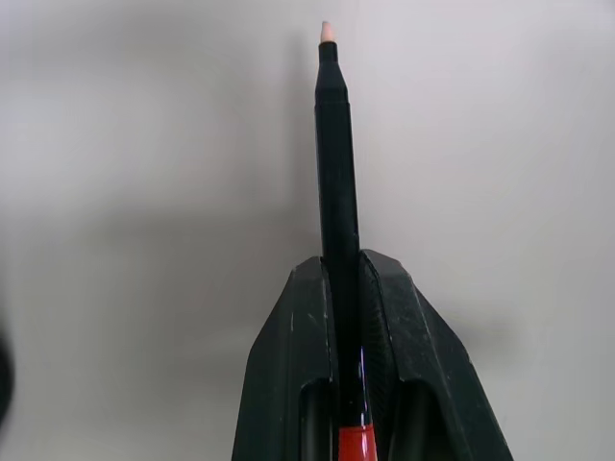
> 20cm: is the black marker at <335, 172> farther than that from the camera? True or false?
false
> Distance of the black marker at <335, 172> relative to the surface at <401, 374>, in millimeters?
50
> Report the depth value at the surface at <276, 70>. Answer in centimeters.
12.7
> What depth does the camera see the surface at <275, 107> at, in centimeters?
12.5
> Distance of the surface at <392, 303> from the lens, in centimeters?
7.0
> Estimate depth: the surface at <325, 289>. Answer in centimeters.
7.6
